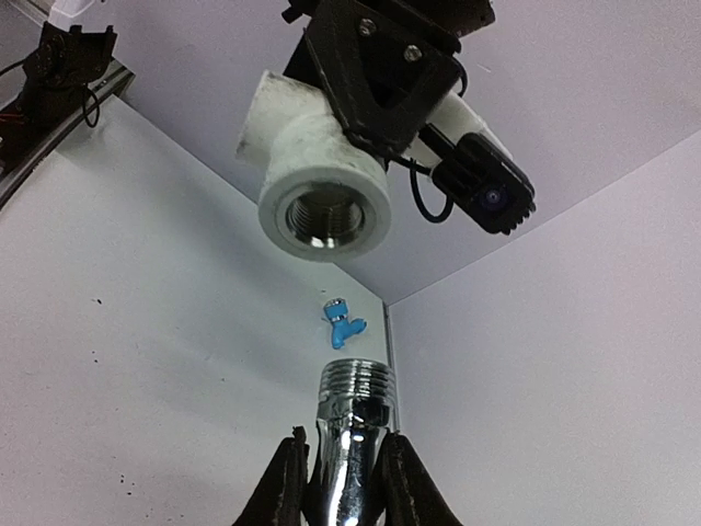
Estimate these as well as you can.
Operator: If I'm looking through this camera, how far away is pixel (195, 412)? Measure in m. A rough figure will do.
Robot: I'd estimate 0.38m.
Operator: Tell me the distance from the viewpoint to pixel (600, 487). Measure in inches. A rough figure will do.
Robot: Around 16in.
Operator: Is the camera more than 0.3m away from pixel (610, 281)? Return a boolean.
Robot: true
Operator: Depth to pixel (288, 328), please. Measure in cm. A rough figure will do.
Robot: It's about 58cm away.
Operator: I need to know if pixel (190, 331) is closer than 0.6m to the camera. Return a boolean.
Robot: true
